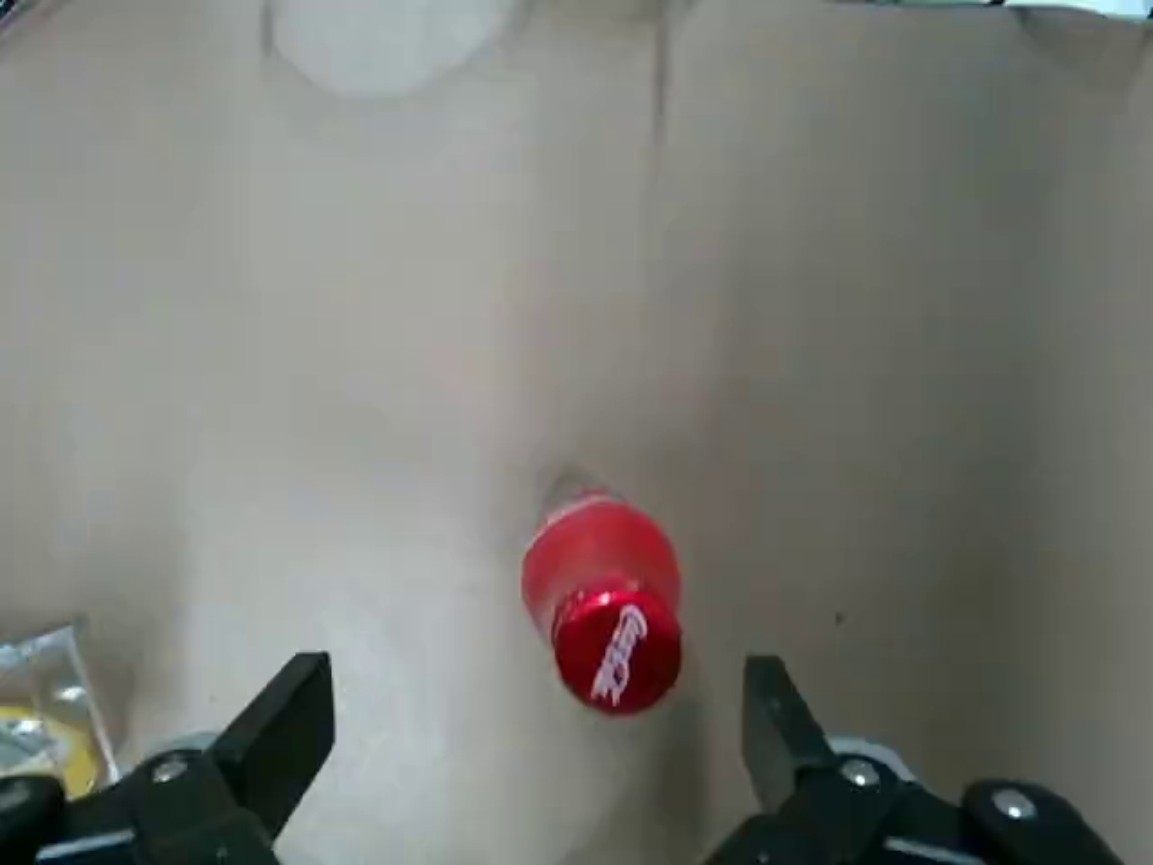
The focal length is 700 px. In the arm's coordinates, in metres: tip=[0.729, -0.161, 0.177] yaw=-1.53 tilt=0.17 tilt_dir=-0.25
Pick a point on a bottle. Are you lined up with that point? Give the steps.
Bottle: at (599, 568)
Spot straight below the gripper: (542, 669)
Gap right in the image: about 0.013 m
Gap up in the image: about 0.021 m
Image right, in the arm's axes = (cos(yaw), sin(yaw)) = (cos(-1.53), sin(-1.53)) = (0.041, -0.999)
Image up, in the arm's axes = (-sin(yaw), cos(yaw)) = (0.999, 0.041)
Move = gap right * image right + gap up * image up = 0.013 * (0.041, -0.999) + 0.021 * (0.999, 0.041) = (0.022, -0.012) m
Target = tip + move = (0.729, -0.161) + (0.022, -0.012) = (0.751, -0.173) m
Length of the move = sqrt(0.022^2 + (-0.012)^2) = 0.025 m
Lined up (within 0.02 m)? 0.025 >= 0.02, so no
